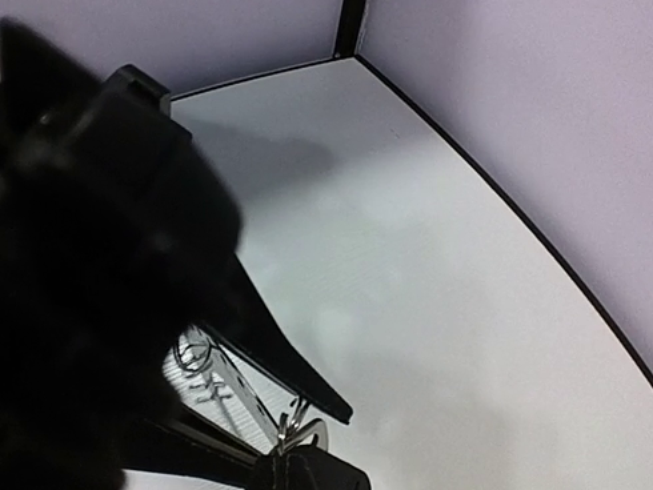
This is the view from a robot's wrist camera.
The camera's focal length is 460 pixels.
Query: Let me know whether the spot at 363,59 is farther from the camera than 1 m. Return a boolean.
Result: False
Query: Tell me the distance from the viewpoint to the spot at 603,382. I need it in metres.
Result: Roughly 0.481 m.
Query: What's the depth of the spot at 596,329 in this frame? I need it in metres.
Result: Roughly 0.525 m.
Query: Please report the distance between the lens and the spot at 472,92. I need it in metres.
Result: Roughly 0.644 m.
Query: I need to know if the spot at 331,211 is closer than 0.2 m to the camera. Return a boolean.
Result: False
